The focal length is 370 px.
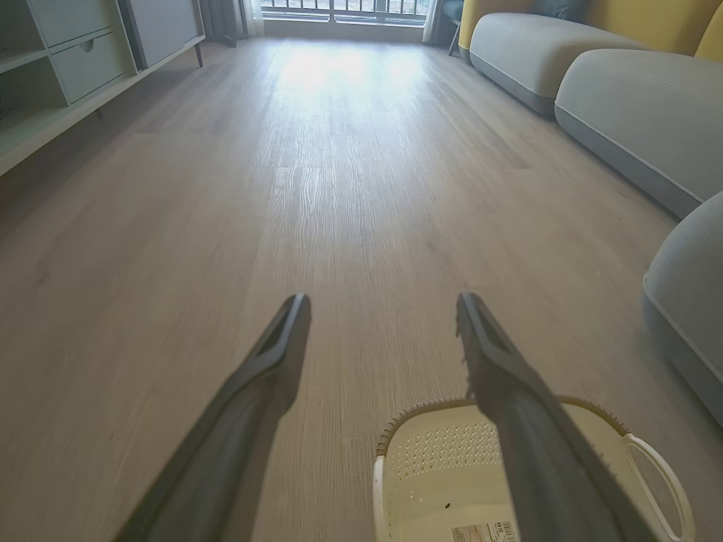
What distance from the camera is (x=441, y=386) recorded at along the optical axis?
626 mm

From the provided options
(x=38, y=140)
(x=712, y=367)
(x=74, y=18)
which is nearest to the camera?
(x=712, y=367)

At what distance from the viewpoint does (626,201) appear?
43.47 inches

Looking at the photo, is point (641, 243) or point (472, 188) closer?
point (641, 243)

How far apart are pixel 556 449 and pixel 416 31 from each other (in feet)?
12.20

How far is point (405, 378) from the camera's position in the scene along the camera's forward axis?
0.64 m

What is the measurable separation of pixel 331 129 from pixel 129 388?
3.936 feet

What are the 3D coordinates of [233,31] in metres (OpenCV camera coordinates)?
(-0.993, -1.844, 2.841)

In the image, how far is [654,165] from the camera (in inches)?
40.85

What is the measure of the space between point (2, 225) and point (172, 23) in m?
1.27

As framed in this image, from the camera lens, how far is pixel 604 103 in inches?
48.45

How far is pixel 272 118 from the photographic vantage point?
62.67 inches

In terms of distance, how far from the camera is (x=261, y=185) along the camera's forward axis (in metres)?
1.15

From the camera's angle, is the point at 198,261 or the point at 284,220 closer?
the point at 198,261

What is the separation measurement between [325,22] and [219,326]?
315.6 cm

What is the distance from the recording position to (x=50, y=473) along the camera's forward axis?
20.96 inches

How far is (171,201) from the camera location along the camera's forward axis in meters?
1.07

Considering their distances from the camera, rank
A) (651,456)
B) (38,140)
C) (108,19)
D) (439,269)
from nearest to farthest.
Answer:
(651,456) → (439,269) → (38,140) → (108,19)

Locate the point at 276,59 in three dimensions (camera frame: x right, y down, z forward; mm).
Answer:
(-560, -1389, 2420)

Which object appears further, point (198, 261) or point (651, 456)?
point (198, 261)

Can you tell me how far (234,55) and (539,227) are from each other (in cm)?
244.0

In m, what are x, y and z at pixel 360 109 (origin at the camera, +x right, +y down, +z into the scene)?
(-0.009, -0.761, 1.720)

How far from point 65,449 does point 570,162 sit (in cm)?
158.2
